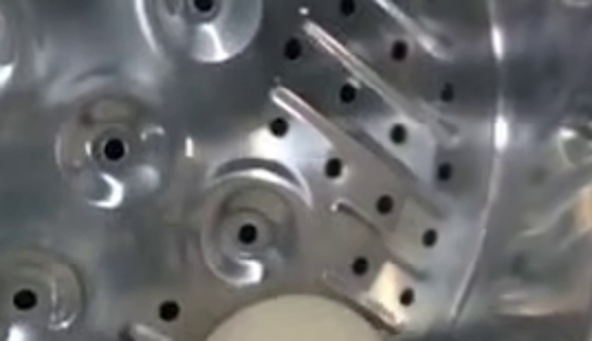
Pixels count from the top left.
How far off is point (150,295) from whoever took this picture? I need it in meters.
0.224

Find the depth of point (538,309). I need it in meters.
0.230

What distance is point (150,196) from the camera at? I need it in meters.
0.222

